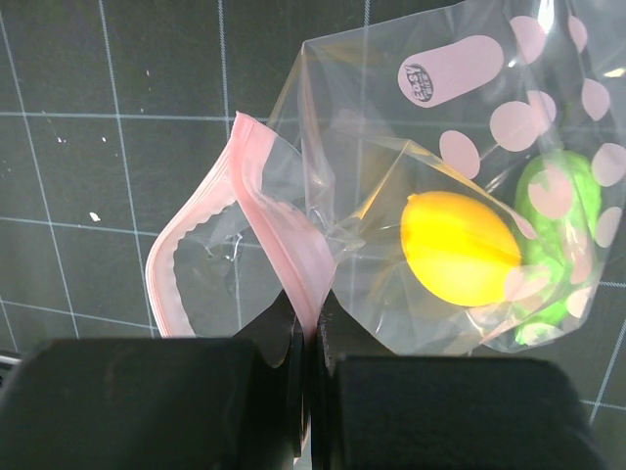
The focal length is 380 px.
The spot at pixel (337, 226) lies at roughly 302 millimeters from the camera.
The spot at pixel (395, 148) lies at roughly 281 millimeters from the camera.
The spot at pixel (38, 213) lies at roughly 392 millimeters from the camera.
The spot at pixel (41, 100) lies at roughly 345 millimeters from the camera.
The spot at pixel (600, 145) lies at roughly 252 millimeters from the camera.
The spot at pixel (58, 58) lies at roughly 327 millimeters from the camera.
